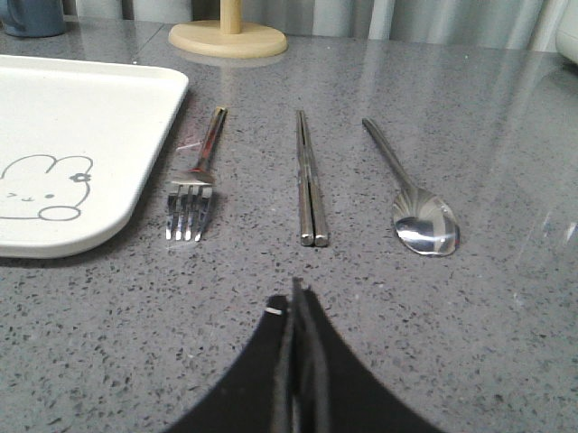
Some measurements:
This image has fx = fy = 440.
Input: If the image's left-right axis were kept as is, which side of the fork at (196, 181) would the spoon at (410, 194) be on: left or right?
Output: right
Input: If one person said the spoon at (410, 194) is left of the fork at (196, 181) and another said the fork at (196, 181) is left of the spoon at (410, 194), which claim would be right, the second claim or the first claim?
Output: the second claim
